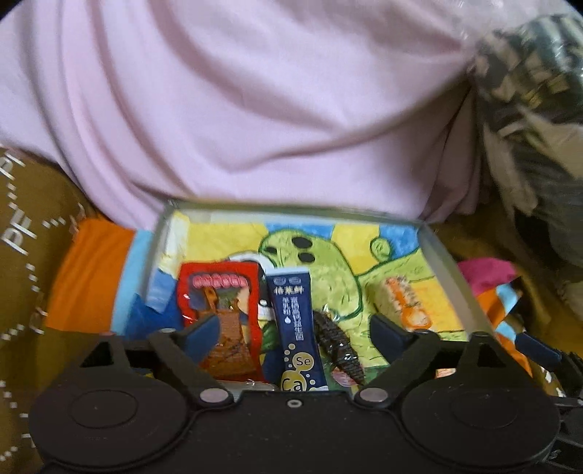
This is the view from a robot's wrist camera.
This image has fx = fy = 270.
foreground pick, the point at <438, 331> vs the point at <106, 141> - The point at <106, 141>
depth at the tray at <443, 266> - 33 cm
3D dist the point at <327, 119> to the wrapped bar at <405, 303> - 22 cm
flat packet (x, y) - <222, 303>
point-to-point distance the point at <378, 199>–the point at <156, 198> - 28 cm
